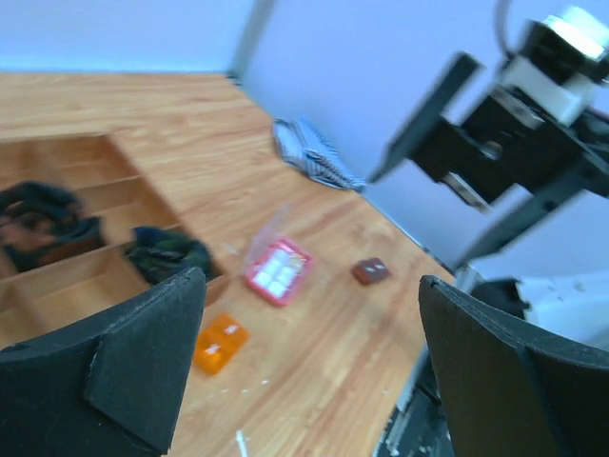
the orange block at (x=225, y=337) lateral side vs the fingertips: left
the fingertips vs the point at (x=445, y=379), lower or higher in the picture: higher
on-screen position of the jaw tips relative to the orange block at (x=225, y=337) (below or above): above
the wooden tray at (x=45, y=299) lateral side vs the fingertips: left
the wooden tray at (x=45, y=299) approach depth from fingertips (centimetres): 8.5
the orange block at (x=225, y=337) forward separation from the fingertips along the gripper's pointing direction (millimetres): 80
